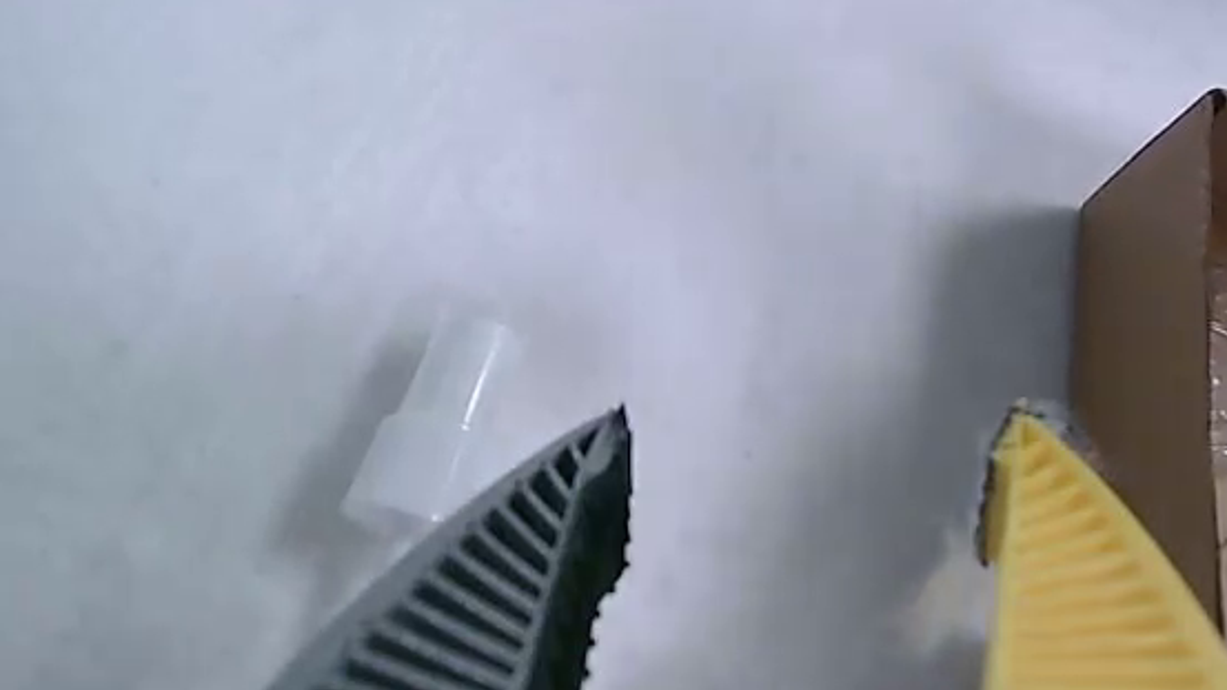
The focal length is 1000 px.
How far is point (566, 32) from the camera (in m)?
0.25
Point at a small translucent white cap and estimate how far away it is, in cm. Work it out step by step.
Pixel: (416, 473)
Endpoints: (395, 532), (499, 323)
Size in pixels = √((499 − 395)² + (532 − 323)²) = 233 px
Physical size ≈ 4.3 cm
Depth = focal length × physical size ÷ size in pixels = 1000 × 4.3 ÷ 233 = 18.5 cm
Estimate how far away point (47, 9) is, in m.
0.21
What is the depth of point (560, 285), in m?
0.21
